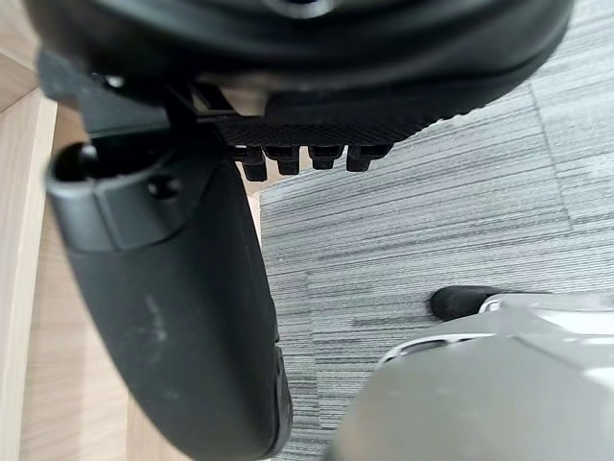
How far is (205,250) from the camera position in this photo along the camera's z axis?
60 millimetres

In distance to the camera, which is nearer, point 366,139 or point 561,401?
point 366,139

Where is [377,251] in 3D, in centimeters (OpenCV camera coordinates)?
(13.7, 3.8, 60.5)

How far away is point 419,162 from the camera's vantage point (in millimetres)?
604

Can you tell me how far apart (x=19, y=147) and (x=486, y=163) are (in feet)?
2.344

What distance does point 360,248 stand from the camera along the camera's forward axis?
62.1 centimetres

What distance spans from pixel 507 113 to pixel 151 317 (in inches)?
26.98

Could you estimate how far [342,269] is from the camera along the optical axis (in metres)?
0.627

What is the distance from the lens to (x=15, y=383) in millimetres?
284

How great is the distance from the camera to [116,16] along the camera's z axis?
0.130ft

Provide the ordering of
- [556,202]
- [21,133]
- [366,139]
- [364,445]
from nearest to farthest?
[366,139], [364,445], [21,133], [556,202]

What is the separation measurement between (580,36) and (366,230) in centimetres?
53.3

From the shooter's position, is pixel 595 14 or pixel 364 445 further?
pixel 595 14

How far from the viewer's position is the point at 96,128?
0.052m

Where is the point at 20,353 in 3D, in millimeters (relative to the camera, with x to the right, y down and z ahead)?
(-300, 125, 293)

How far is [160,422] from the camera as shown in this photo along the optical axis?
0.244ft

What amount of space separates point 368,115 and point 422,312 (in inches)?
21.92

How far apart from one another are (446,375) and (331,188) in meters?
0.539

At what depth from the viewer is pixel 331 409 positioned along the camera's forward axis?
22.93 inches

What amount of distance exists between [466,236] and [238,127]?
1.868 ft

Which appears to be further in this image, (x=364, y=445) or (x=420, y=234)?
(x=420, y=234)

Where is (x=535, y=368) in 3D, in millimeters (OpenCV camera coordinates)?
(135, 82, 174)

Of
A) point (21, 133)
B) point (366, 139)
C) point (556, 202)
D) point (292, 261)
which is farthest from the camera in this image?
point (292, 261)
